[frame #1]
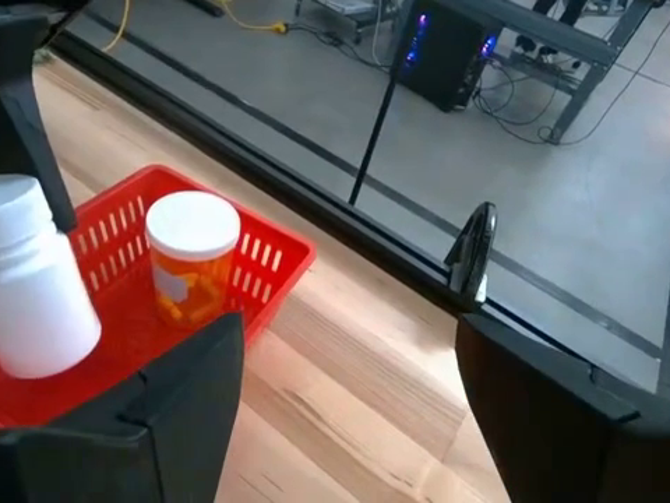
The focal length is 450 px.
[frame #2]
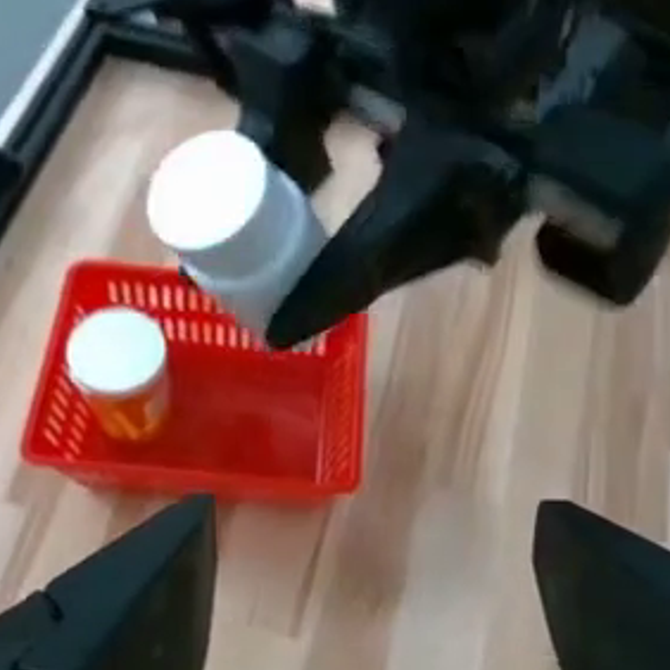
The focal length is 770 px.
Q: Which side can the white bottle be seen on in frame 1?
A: left
